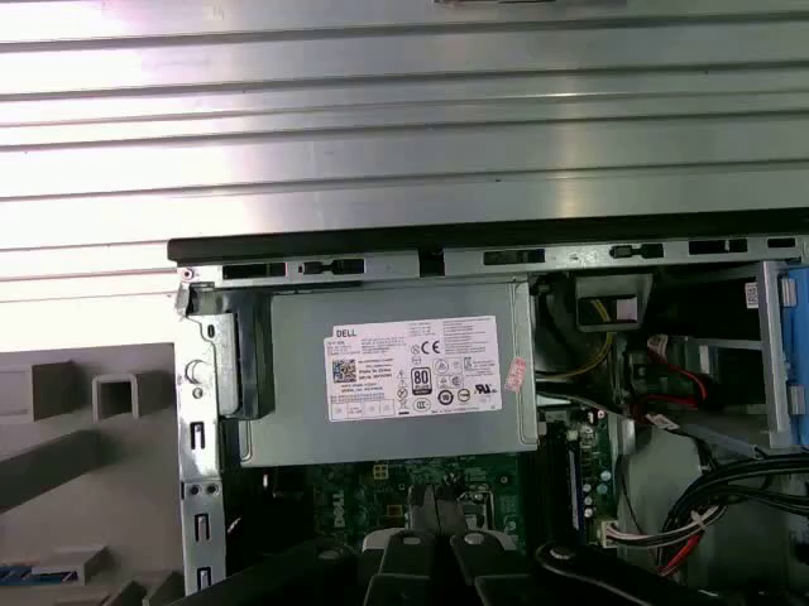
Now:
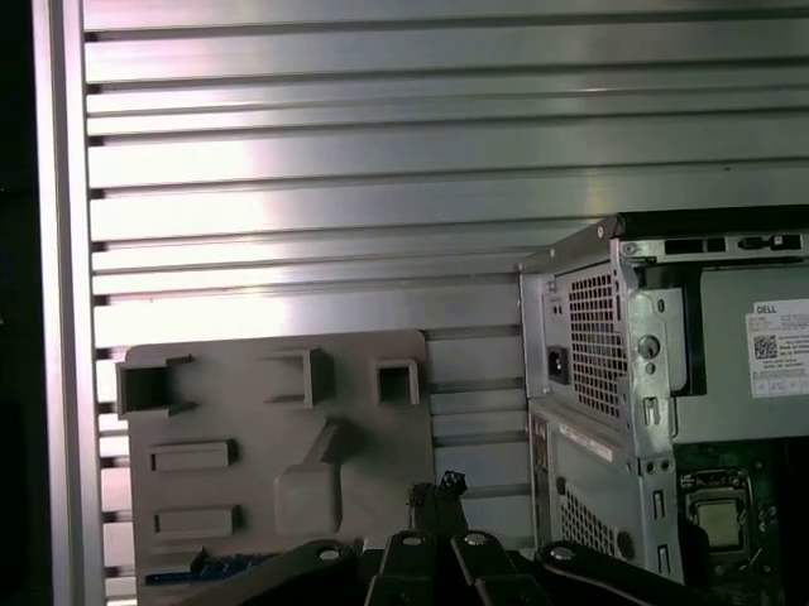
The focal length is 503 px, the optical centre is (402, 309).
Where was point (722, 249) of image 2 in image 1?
[282, 274]
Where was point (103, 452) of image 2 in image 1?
out of view
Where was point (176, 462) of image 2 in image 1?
out of view
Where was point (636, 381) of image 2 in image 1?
[183, 406]
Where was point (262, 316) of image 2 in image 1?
[19, 329]
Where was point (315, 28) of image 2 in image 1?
[76, 45]
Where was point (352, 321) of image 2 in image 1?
[106, 334]
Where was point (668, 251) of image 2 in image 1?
[227, 276]
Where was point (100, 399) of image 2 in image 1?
out of view
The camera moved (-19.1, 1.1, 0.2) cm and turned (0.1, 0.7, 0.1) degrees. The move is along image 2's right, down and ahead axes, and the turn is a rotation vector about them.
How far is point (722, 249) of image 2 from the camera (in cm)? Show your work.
Same point in image 1: (282, 274)
Lens distortion: small
With the camera's turn undone = (282, 274) rotated by (-0.1, -0.7, -0.1) degrees = (275, 275)
Disparity in x = 275 − 722 = -447 px
Pixels from centre = 275 − 402 = -127 px
Depth = (focal length × move right − pixels from centre × move ahead) / disparity = (503 × (-19.1) − (-127) × 0.2) / (-447) = (-9607.3 − (-25.4)) / (-447) = -9581.9 / (-447) = 21.4 cm
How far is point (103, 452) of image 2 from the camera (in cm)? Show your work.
Same point in image 1: out of view, so can't triangulate
Estimated depth ≈ 36.3 cm
